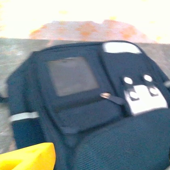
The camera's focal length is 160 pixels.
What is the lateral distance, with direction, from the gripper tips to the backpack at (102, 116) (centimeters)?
Left: 1.4 cm.

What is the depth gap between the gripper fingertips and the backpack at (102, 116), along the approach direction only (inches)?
Approximately 6.8 in.

